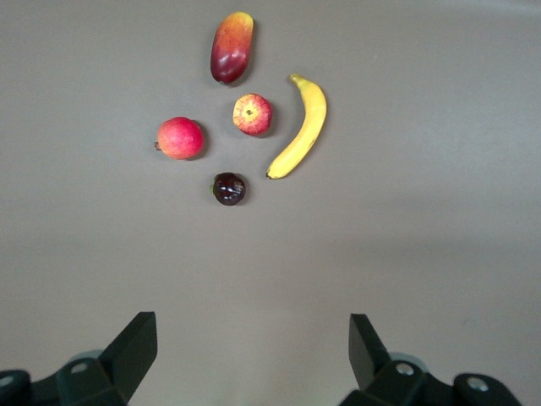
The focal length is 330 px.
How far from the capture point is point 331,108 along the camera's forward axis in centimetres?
59.9

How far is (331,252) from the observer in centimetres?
63.4

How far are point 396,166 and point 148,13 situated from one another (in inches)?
21.28

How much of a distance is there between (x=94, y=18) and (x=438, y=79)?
0.645 m

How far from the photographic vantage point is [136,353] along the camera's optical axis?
0.426 ft

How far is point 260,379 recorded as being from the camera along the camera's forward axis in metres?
0.683

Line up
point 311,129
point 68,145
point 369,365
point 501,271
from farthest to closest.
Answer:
point 68,145, point 501,271, point 311,129, point 369,365

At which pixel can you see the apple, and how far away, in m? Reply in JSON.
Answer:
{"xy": [252, 114], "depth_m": 0.551}

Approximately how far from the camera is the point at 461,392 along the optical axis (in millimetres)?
93

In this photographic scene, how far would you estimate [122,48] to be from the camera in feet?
2.021

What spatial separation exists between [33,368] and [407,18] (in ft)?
3.428

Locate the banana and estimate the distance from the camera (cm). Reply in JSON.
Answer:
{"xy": [303, 132], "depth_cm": 57.2}

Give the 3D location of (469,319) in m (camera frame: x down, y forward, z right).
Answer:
(0.218, 0.628, 0.380)

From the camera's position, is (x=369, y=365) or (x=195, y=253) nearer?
(x=369, y=365)

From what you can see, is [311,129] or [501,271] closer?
[311,129]

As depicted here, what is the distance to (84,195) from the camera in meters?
0.661

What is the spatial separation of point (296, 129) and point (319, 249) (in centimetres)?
23.3

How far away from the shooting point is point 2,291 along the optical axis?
0.706 m

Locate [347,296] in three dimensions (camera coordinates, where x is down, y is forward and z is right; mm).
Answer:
(176, 643, 145)
